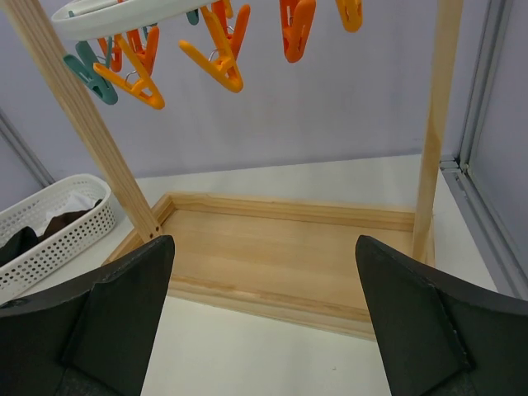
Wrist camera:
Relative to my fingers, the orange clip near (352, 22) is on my right.
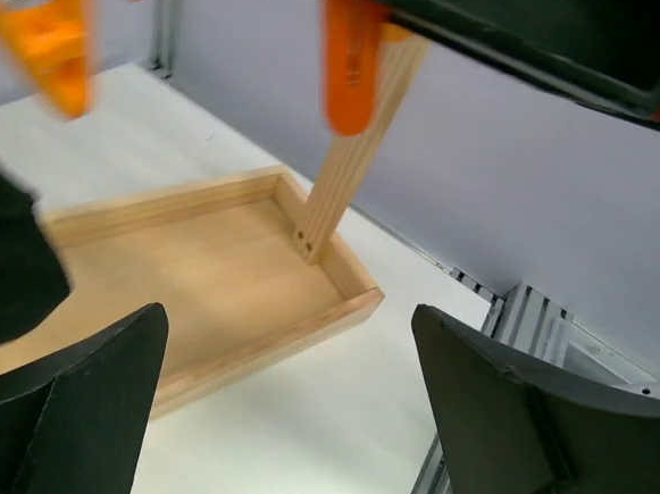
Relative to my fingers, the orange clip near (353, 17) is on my right.
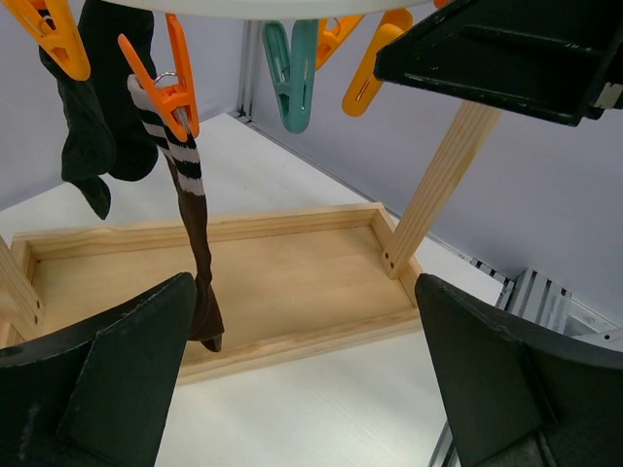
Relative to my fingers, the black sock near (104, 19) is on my left.
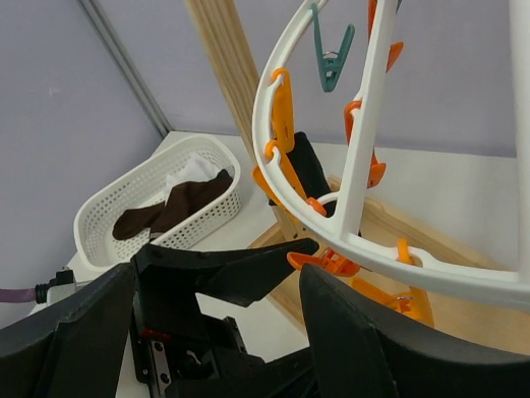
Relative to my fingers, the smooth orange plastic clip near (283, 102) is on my right.
